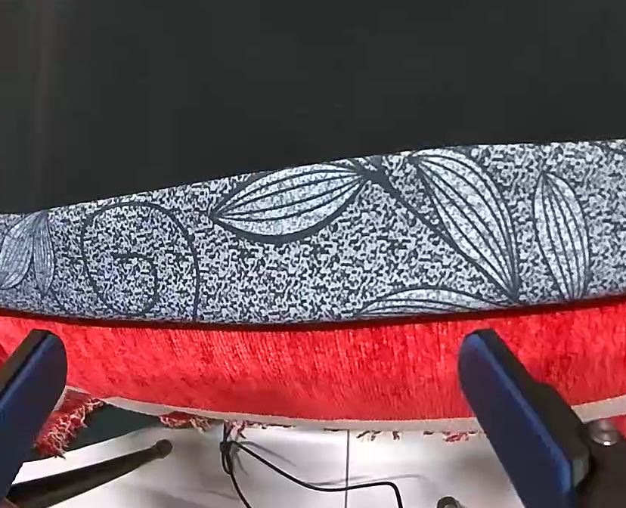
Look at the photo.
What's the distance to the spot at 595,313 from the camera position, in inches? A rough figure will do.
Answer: 6
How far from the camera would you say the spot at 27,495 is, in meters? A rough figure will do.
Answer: 0.35
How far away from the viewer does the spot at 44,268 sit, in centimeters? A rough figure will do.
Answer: 17
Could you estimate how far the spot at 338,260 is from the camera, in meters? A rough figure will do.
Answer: 0.15
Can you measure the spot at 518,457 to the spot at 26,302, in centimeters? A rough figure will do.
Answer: 20
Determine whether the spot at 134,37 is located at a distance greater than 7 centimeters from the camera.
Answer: Yes
